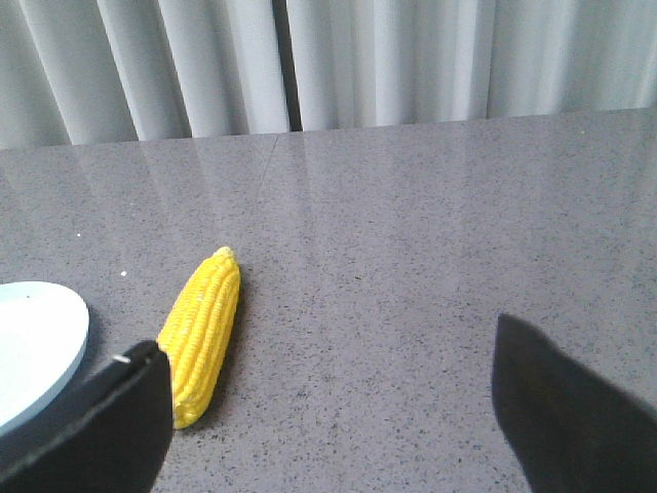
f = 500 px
Operator: Tell me the sideways distance I'd have to cover to line up with the plate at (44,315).
Robot: Left 9.9 inches.
Operator: Fingertips to the corn: how far?
Robot: ~10.2 inches.
Operator: How far does the camera sit from the plate?
Robot: ~17.7 inches.
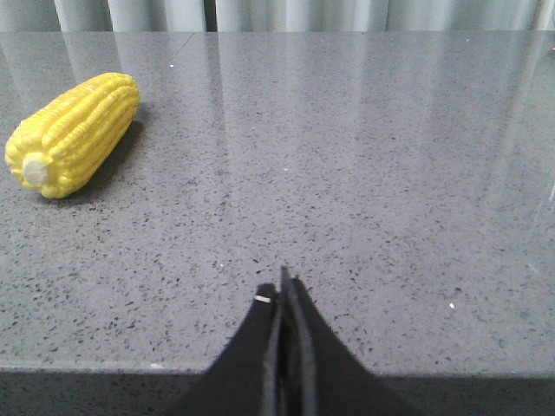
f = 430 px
Operator: Tell me the sideways distance I'd have to cover to line up with the corn.
Robot: Left 5.1 inches.
Operator: How far does the camera sit from the corn?
Robot: ~9.8 inches.
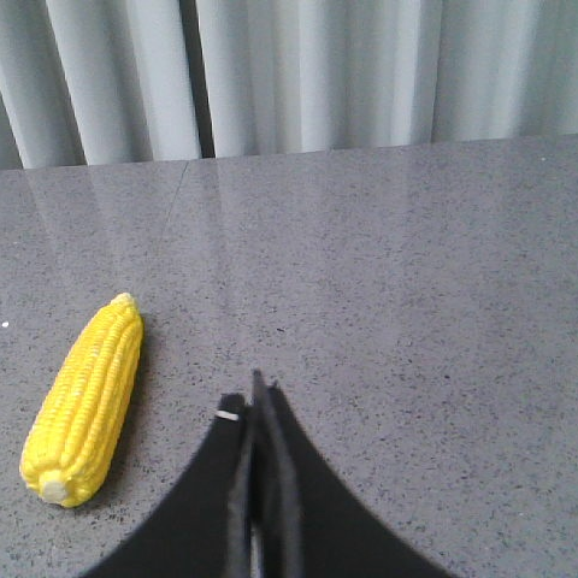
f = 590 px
Operator: Tell me the sideways distance I'd have to cover to line up with the corn.
Robot: Left 3.9 inches.
Operator: How far does the camera sit from the corn?
Robot: ~12.9 inches.
